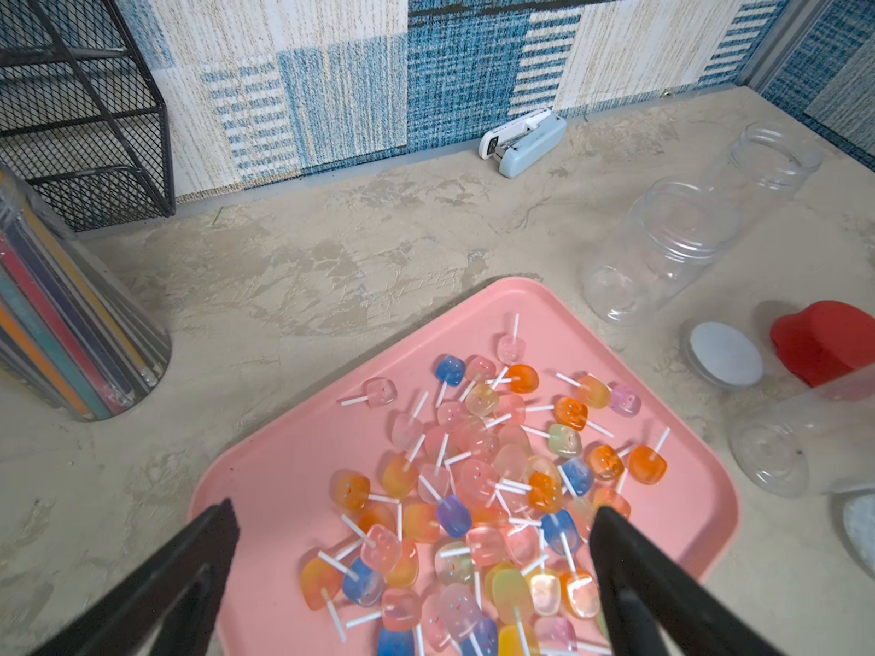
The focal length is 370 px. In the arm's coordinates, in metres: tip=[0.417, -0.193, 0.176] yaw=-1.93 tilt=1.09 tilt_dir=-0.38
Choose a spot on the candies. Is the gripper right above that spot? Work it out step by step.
Candies: at (473, 482)
Where the gripper would land: (403, 564)
Error right in the picture: about 0.045 m
Error up in the picture: about 0.043 m
Picture right, in the arm's axes = (cos(yaw), sin(yaw)) = (cos(-1.93), sin(-1.93)) = (-0.352, -0.936)
Picture up, in the arm's axes = (-sin(yaw), cos(yaw)) = (0.936, -0.352)
Move = error right * picture right + error up * picture up = 0.045 * (-0.352, -0.936) + 0.043 * (0.936, -0.352) = (0.024, -0.057) m
Goal = tip + move = (0.417, -0.193) + (0.024, -0.057) = (0.441, -0.250) m
Distance to move = sqrt(0.024^2 + (-0.057)^2) = 0.062 m
Lined up (within 0.02 m)? 0.062 >= 0.02, so no
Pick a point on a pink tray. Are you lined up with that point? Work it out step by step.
Pink tray: at (275, 454)
Where the gripper would land: (403, 564)
Error right in the picture: about -0.087 m
Error up in the picture: about 0.059 m
Picture right, in the arm's axes = (cos(yaw), sin(yaw)) = (cos(-1.93), sin(-1.93)) = (-0.352, -0.936)
Picture up, in the arm's axes = (-sin(yaw), cos(yaw)) = (0.936, -0.352)
Move = error right * picture right + error up * picture up = -0.087 * (-0.352, -0.936) + 0.059 * (0.936, -0.352) = (0.086, 0.061) m
Goal = tip + move = (0.417, -0.193) + (0.086, 0.061) = (0.503, -0.132) m
Distance to move = sqrt(0.086^2 + 0.061^2) = 0.105 m
Lined up (within 0.02 m)? 0.105 >= 0.02, so no
